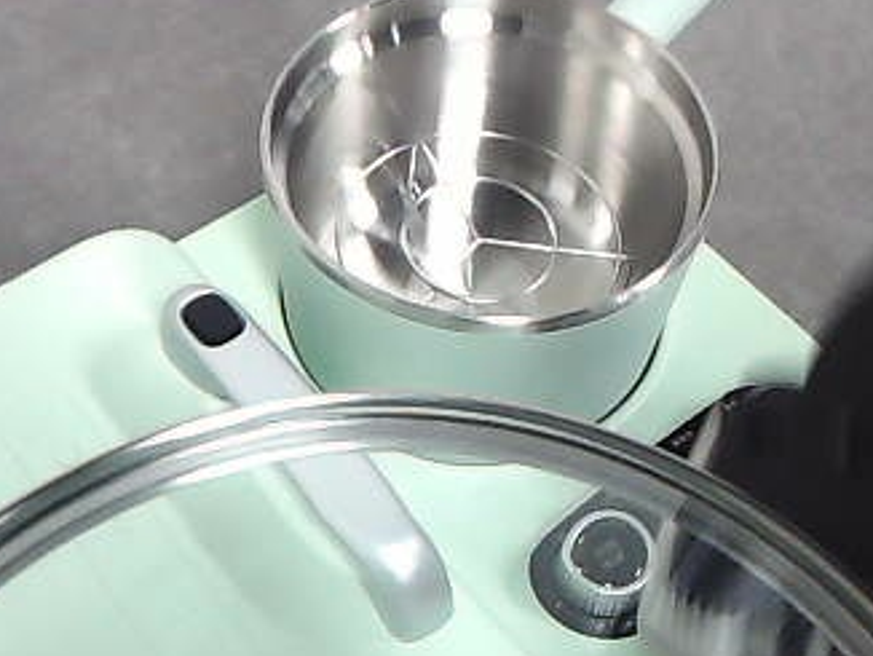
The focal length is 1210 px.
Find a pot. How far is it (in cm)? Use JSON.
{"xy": [491, 191], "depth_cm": 47.5}
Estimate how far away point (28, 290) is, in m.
0.451
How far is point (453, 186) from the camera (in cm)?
47.5
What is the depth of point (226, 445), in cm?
17.3
